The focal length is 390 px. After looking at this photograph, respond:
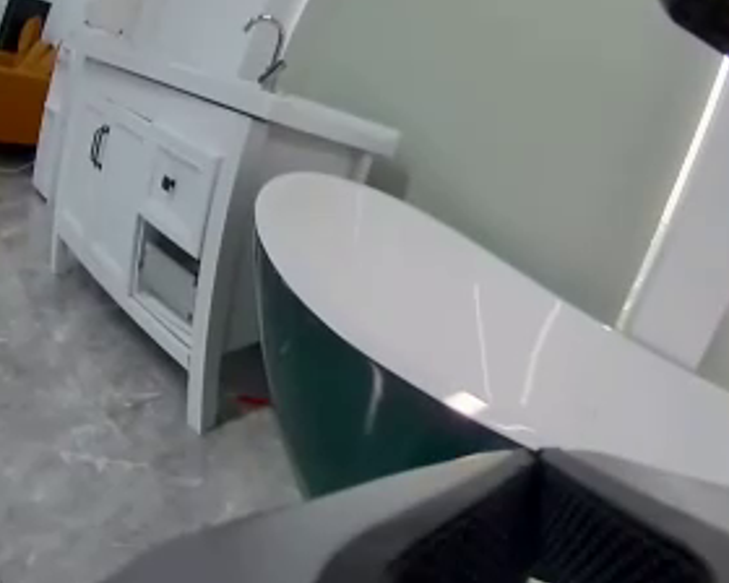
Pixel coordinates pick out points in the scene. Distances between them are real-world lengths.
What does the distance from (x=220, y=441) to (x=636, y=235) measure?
122.9 cm

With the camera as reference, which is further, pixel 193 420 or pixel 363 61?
pixel 363 61

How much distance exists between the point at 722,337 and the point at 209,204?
4.393ft

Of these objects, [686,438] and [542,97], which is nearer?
[686,438]

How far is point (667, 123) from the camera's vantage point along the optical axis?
787 millimetres

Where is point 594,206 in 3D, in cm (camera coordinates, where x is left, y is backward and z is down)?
(-62.5, -94.4, -23.9)

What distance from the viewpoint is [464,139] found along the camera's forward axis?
44.48 inches

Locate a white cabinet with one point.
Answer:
(152, 188)

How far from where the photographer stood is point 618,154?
34.74 inches

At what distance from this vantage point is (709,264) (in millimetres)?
684

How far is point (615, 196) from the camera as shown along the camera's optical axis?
906mm

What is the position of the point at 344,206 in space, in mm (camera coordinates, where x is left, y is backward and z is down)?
(42, -800, -166)

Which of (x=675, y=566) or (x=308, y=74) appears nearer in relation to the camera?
(x=675, y=566)

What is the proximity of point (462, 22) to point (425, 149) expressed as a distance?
436 mm

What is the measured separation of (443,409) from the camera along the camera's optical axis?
34.2 cm

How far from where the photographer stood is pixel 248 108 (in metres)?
0.740

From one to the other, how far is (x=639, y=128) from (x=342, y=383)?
3.366ft

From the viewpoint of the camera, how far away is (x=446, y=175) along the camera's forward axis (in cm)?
118.1
